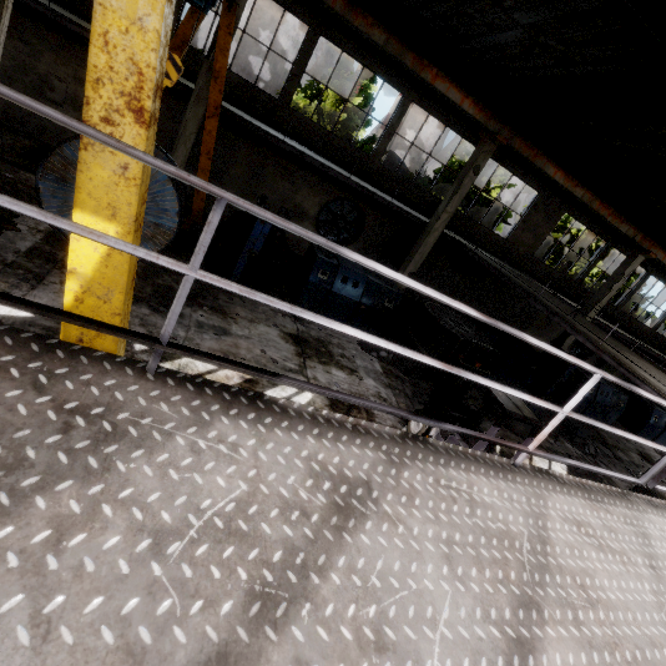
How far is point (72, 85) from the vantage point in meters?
13.2

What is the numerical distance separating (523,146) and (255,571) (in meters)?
16.4

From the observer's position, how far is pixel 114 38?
2155mm

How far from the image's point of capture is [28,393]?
44.1 inches

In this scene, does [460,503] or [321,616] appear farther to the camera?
[460,503]

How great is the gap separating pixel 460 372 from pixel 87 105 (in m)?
2.44

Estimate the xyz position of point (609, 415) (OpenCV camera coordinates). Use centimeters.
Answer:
(1364, 405, 1908)

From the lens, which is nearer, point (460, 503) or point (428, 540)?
point (428, 540)

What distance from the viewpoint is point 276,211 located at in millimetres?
16478

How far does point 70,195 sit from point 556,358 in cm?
1833

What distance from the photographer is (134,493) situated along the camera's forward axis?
3.39 ft

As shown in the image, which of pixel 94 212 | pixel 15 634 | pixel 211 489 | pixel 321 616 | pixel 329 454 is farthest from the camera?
pixel 94 212

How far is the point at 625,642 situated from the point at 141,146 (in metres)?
3.25

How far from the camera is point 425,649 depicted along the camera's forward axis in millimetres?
1059

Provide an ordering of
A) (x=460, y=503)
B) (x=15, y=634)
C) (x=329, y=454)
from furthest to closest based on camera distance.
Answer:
(x=460, y=503)
(x=329, y=454)
(x=15, y=634)

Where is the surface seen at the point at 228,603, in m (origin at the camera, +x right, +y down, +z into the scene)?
(-0.23, 0.60, 0.93)

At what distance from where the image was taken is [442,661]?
1051 mm

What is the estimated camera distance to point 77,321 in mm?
1247

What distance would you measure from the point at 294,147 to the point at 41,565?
45.5ft

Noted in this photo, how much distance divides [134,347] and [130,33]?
6.38 meters

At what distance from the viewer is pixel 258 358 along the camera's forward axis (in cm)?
937

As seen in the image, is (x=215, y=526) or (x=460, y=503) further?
(x=460, y=503)

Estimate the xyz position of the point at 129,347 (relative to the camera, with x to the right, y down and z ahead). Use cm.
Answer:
(-374, 24, 762)
